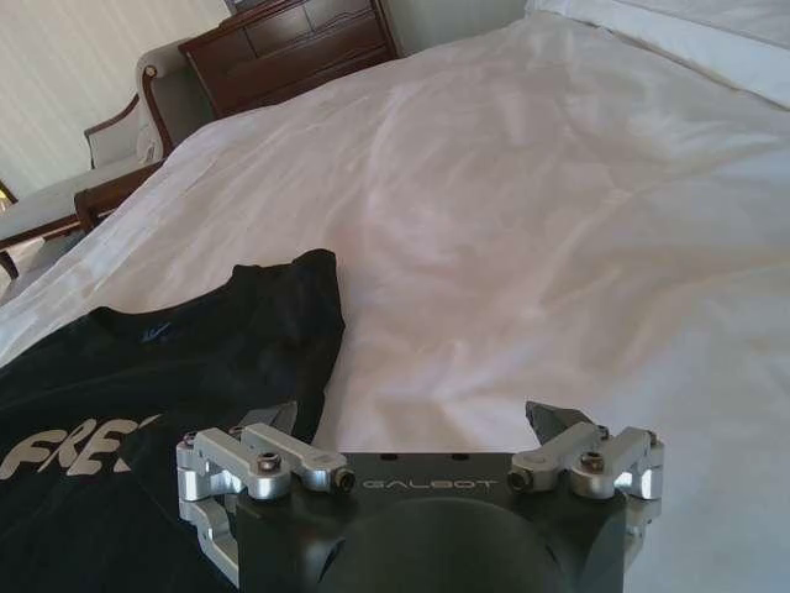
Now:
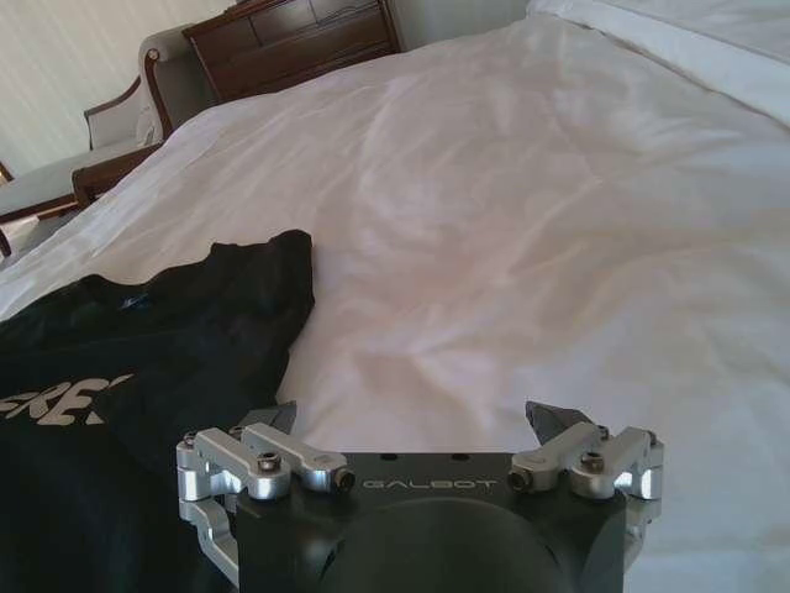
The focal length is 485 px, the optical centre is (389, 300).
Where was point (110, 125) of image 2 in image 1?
[110, 144]
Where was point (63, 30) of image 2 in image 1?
[60, 51]
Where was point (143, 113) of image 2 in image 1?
[143, 130]
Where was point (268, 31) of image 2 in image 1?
[264, 42]
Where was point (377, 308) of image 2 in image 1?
[396, 343]
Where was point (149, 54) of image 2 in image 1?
[147, 71]
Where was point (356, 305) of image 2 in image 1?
[373, 340]
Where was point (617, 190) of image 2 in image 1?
[648, 205]
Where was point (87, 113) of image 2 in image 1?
[87, 132]
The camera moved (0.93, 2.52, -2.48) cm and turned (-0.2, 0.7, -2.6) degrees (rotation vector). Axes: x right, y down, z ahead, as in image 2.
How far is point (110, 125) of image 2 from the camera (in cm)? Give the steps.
In image 1: (110, 144)
Lens distortion: small
Corrected for the turn = (110, 144) rotated by (0.2, -0.7, 2.6) degrees = (109, 128)
Shift in y = 128 − 125 = 3 px, too small to triangulate
Depth by eye ≈ 336.8 cm
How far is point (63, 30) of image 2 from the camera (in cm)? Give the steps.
In image 1: (60, 51)
Lens distortion: small
Corrected for the turn = (60, 51) rotated by (0.2, -0.7, 2.6) degrees = (62, 32)
Shift in y = 32 − 30 = 2 px, too small to triangulate
Depth by eye ≈ 316.8 cm
